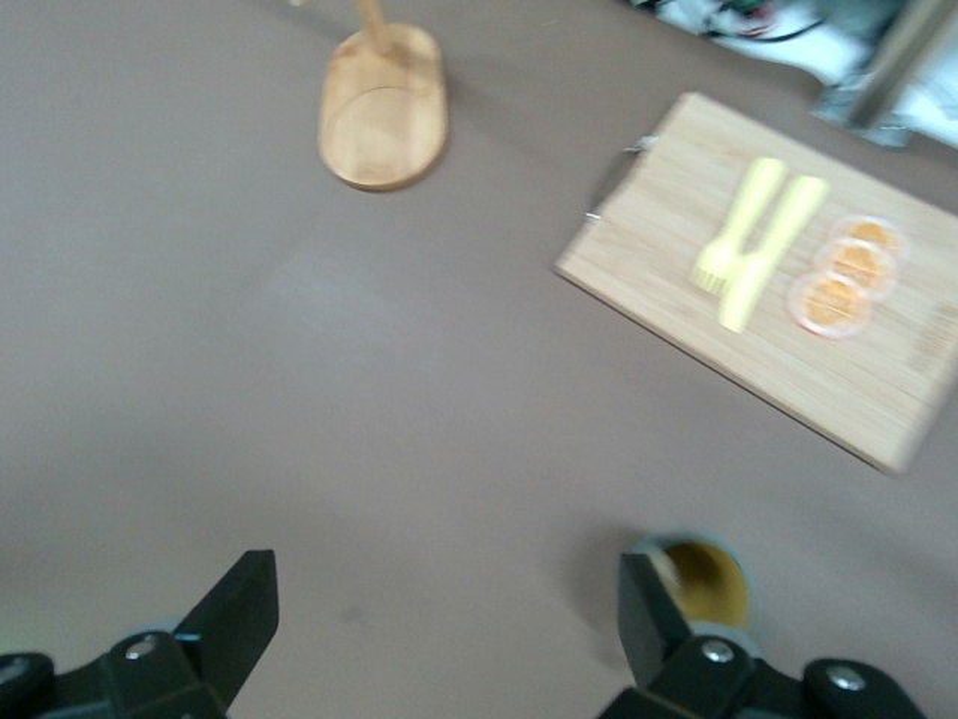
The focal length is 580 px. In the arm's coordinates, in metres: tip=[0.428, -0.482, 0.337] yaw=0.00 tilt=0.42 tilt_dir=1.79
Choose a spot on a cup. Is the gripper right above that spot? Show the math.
Cup: at (704, 577)
Going straight down, the gripper lands at: (512, 566)
Error right in the picture ≈ 0.153 m
Error up in the picture ≈ -0.011 m
Picture right, in the arm's axes = (cos(yaw), sin(yaw)) = (cos(0.00), sin(0.00)) = (1.000, 0.000)
Picture up, in the arm's axes = (-sin(yaw), cos(yaw)) = (0.000, 1.000)
Move = error right × picture right + error up × picture up = 0.153 × (1.000, 0.000) + (-0.011) × (0.000, 1.000) = (0.153, -0.011) m
Target = tip + move = (0.428, -0.482) + (0.153, -0.011) = (0.581, -0.493) m
Distance to move = √(0.153² + (-0.011)²) = 0.153 m
Lined up (within 0.02 m)? 0.153 ≥ 0.02, so no
